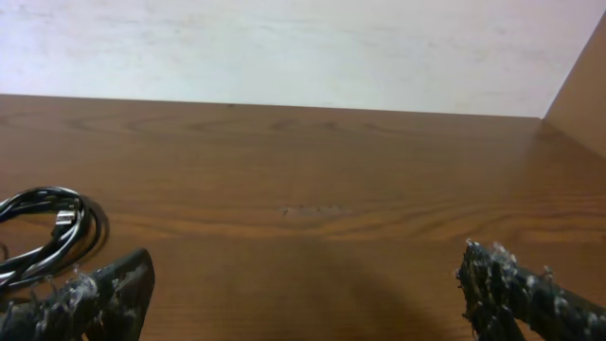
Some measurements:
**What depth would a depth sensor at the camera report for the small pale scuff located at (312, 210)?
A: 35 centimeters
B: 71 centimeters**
A

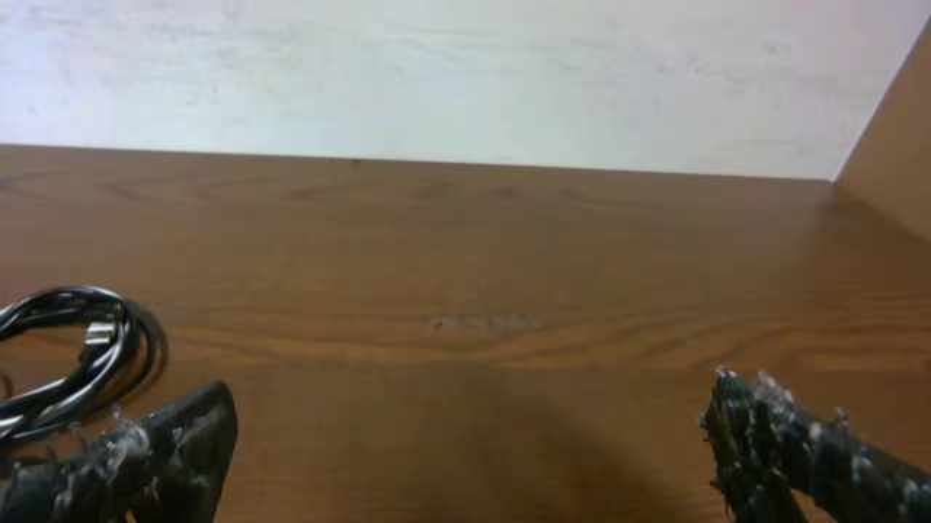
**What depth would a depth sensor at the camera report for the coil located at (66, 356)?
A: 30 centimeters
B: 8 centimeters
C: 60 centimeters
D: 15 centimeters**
A

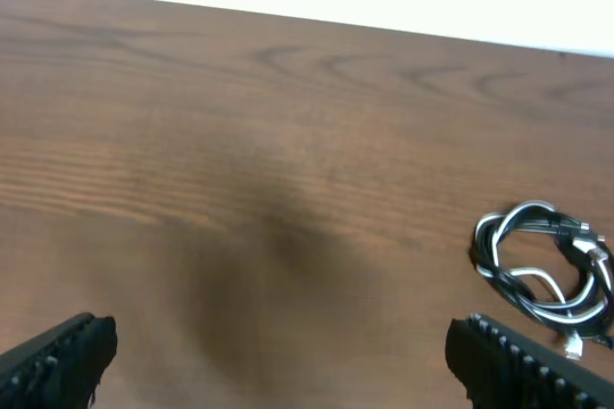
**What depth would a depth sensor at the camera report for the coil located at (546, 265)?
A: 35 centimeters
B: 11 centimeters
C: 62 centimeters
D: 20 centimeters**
A

